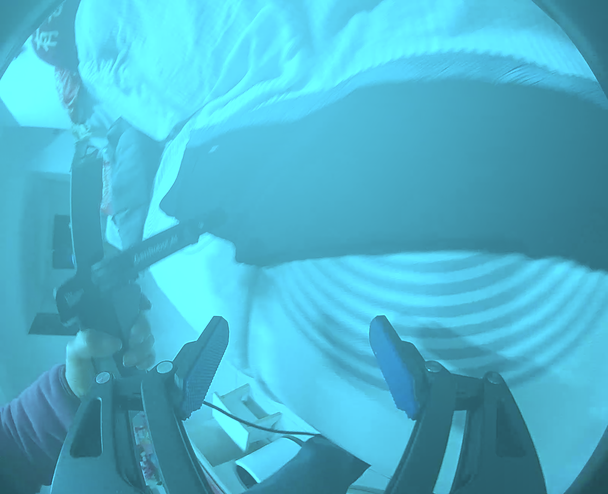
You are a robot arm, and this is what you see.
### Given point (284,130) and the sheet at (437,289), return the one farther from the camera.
point (284,130)

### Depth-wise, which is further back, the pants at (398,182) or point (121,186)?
point (121,186)

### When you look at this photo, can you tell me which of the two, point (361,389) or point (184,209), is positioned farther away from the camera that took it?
point (184,209)

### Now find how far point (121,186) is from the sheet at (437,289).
91 centimetres

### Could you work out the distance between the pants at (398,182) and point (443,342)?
11 centimetres

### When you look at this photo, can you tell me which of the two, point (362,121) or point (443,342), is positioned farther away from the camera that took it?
point (362,121)

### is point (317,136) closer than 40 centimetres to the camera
yes

